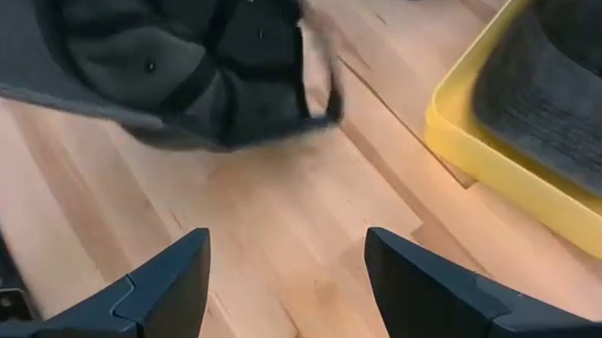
[request] Does the dark grey hat at 550,105 lie left or right of the jaws?
(A) right
(B) left
[reply] (A) right
[request] Please estimate how far the dark grey hat at 550,105 lies ahead of the gripper tips along its pointing axis.
(A) 0.182 metres
(B) 0.492 metres
(C) 0.111 metres
(D) 0.299 metres
[reply] (A) 0.182 metres
[request] In the tool frame, what's the up-or-down component of the offset to the dark grey hat at 550,105 from the tool axis? In m, please.
[reply] 0.017 metres up
[request] Forward gap along the approach axis between gripper tips and the yellow bin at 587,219?
(A) 0.138 metres
(B) 0.082 metres
[reply] (A) 0.138 metres
